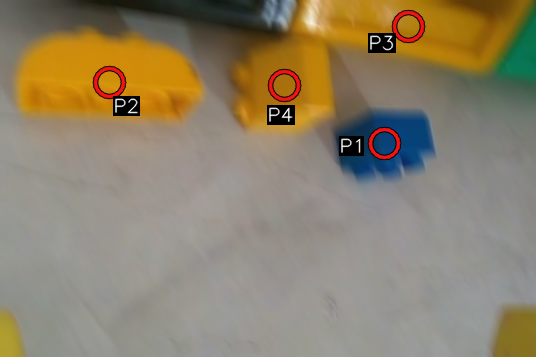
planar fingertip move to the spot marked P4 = 1.3 centimeters to the right; 0.8 centimeters up
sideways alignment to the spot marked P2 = 4.9 centimeters to the left
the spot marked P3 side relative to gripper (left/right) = Right
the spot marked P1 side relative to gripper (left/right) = Right
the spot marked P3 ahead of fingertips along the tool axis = 15.3 centimeters
